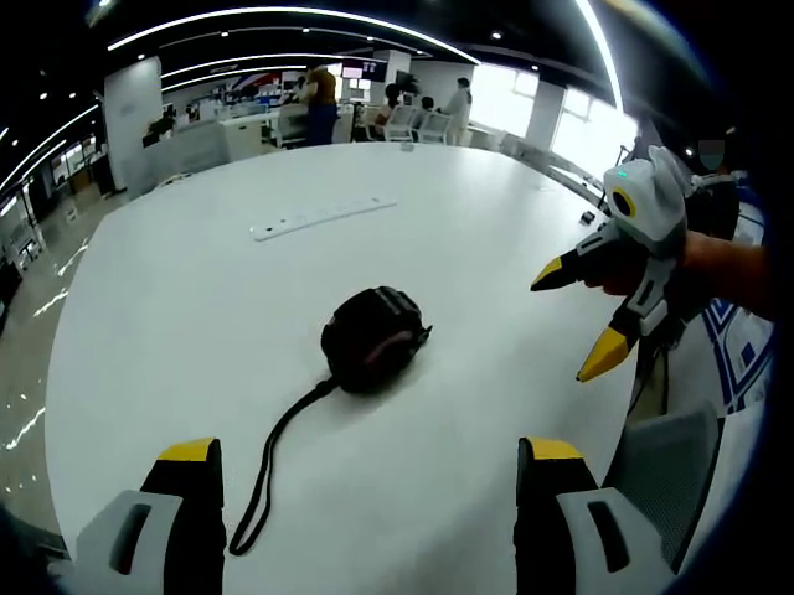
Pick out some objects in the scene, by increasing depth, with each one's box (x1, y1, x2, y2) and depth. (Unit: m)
black tape measure: [230, 286, 432, 555], 0.192 m
white power strip: [251, 197, 397, 242], 0.421 m
white office chair: [273, 104, 308, 148], 2.527 m
white office chair: [383, 105, 419, 141], 2.702 m
white office chair: [332, 110, 354, 144], 2.935 m
white office chair: [354, 105, 381, 141], 2.949 m
white office chair: [418, 113, 452, 144], 2.998 m
white office chair: [497, 133, 524, 159], 3.738 m

